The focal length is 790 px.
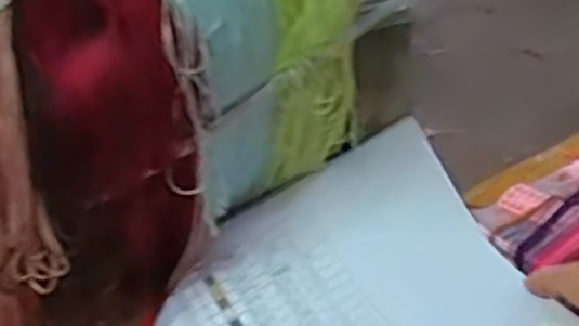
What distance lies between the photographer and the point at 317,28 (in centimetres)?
43.7

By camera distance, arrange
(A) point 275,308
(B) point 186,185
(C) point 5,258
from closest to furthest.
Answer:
(C) point 5,258 < (B) point 186,185 < (A) point 275,308

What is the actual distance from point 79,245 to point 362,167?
0.676ft

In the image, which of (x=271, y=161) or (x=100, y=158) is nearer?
(x=100, y=158)

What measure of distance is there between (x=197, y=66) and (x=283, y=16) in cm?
6.7

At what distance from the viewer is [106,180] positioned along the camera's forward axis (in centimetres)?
39.0

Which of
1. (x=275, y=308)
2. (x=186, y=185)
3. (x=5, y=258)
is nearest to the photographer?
(x=5, y=258)

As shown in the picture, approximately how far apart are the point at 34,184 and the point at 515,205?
1.249m

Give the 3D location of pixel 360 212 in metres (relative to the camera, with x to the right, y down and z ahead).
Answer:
(0.046, 0.032, 0.517)

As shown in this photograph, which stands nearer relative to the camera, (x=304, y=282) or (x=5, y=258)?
(x=5, y=258)

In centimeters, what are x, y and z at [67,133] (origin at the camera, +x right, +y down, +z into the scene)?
(-10.6, -1.4, 37.3)

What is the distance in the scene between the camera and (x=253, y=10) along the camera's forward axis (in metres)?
0.413

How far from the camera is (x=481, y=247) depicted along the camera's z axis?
513mm

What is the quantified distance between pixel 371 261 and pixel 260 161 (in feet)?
0.319

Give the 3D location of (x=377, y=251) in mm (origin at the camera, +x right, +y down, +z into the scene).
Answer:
(56, 57, 509)

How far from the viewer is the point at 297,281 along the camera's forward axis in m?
0.492

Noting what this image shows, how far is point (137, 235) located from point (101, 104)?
80 mm

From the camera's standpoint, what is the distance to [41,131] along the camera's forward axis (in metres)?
0.367

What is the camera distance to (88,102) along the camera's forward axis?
374 mm

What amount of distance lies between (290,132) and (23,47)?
176 millimetres

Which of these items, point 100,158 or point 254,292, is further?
point 254,292

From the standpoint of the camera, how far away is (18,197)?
0.368 metres

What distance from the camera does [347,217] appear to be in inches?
20.24
